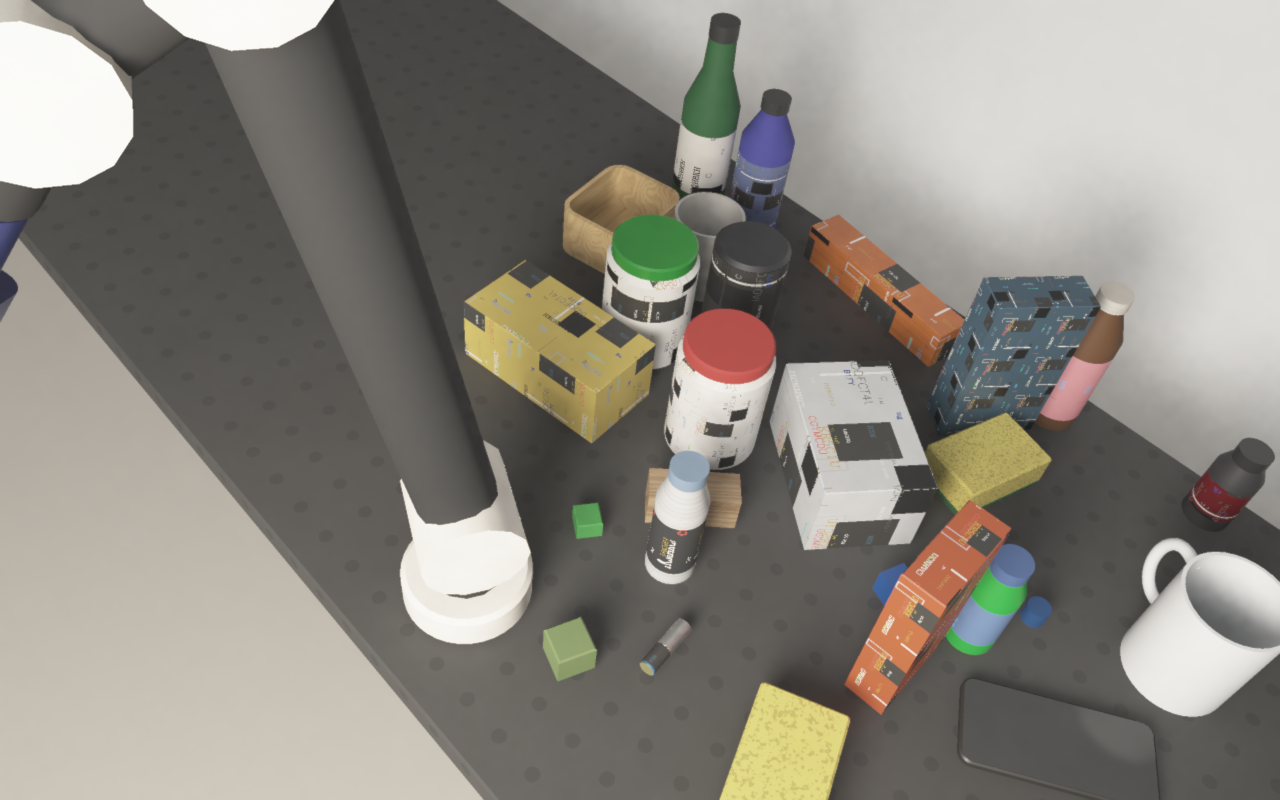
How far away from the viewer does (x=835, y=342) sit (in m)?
1.085

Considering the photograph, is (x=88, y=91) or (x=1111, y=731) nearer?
(x=88, y=91)

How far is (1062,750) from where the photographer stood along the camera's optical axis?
0.803 metres

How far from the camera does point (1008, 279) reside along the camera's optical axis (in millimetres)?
912

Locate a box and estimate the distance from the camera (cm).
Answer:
(1011, 350), 92.9 cm

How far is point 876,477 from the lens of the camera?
866mm

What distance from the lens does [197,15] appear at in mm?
408

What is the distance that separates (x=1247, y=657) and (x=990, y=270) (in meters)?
0.718

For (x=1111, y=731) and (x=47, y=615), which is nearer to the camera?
(x=1111, y=731)

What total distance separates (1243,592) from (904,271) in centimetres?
43.9

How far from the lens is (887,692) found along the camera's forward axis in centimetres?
79.5

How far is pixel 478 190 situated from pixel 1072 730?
2.644ft

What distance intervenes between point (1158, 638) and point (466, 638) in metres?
0.534

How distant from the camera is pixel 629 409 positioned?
995 mm

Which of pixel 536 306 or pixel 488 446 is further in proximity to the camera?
pixel 536 306

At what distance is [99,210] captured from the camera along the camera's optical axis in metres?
1.114

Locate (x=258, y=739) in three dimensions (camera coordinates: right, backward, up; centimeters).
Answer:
(-60.1, -166.8, -53.5)

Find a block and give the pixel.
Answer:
(569, 648)

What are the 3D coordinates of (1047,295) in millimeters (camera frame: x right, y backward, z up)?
(347, -903, 89)
